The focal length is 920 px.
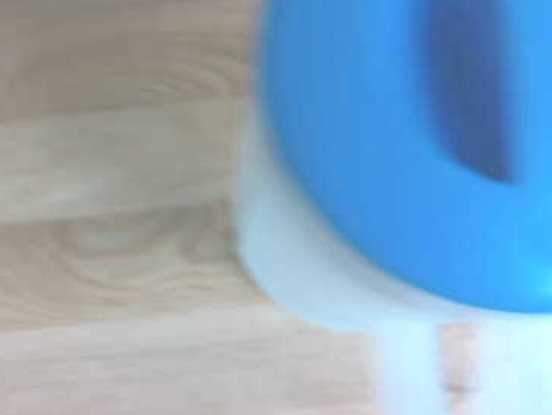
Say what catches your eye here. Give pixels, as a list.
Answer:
- blue lid (476, 77)

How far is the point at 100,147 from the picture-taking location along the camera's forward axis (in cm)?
43.7

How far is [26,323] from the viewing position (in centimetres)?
42.1

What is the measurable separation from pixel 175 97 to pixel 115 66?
0.107 ft

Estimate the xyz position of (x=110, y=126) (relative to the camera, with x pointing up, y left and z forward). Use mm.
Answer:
(39, 79, 439)

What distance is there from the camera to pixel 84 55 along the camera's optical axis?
443 millimetres

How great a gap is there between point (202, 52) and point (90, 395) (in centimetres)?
17.1

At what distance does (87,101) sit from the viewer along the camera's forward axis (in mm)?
440

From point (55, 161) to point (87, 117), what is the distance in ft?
0.086

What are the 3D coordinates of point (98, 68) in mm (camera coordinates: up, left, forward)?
(67, 86, 443)

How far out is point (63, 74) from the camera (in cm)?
44.1

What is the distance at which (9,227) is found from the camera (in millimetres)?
427

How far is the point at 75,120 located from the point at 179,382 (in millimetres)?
133

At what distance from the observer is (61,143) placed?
1.429 ft

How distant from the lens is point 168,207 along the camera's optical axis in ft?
1.430
